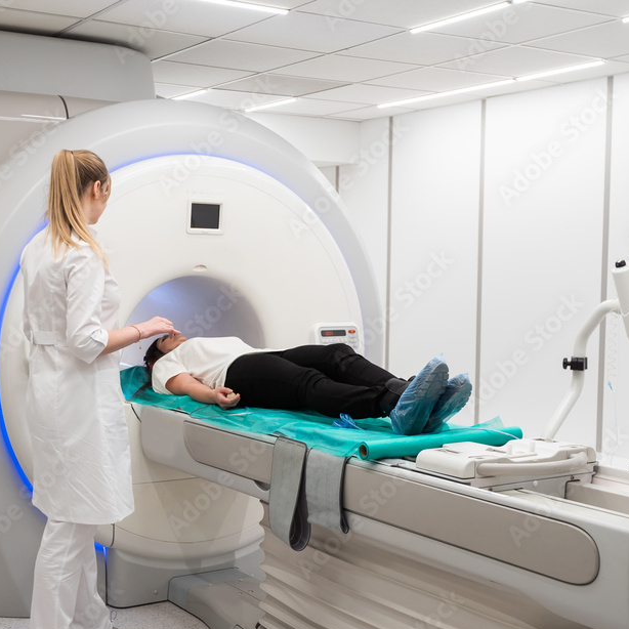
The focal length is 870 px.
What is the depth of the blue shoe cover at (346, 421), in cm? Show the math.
Endpoints: (331, 425), (361, 428)
Real size ≈ 8.1 cm
Apparent size = √((361 - 331)² + (428 - 425)²) = 30 px
Distance from the camera = focal length × real size / apparent size = 870 × 8.1 / 30 = 234.9 cm
